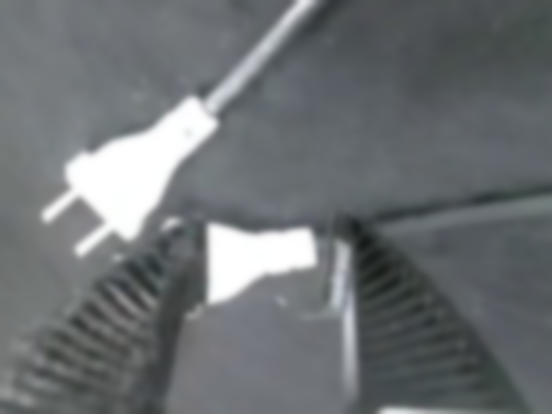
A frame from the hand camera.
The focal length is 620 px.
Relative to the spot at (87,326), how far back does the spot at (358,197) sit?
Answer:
about 6.3 centimeters
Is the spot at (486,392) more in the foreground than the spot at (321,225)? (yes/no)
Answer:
yes
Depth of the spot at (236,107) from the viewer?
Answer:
about 15.2 centimeters
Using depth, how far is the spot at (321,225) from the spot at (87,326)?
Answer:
about 8.1 centimeters
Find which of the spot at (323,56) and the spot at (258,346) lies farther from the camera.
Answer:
the spot at (258,346)
